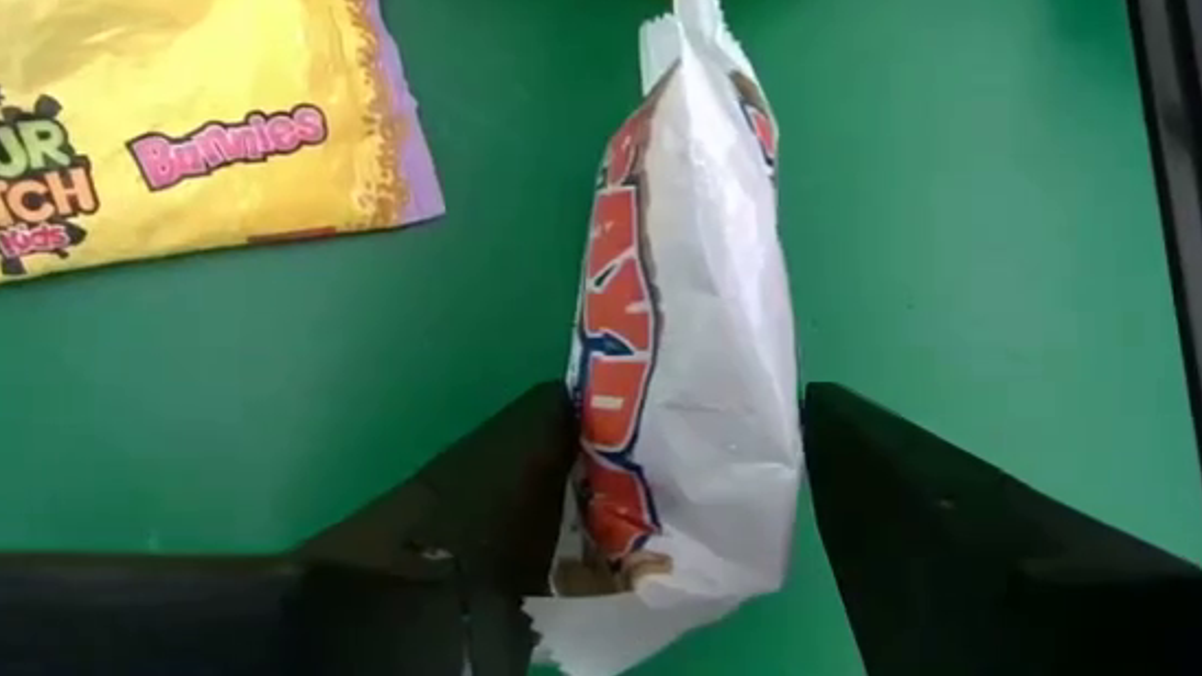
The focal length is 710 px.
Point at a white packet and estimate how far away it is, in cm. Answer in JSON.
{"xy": [681, 376], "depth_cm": 8.3}
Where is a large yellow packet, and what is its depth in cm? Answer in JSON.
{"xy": [150, 106], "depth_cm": 9.0}
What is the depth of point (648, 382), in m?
0.085
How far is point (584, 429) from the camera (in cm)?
9.1
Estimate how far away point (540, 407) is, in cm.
9.4
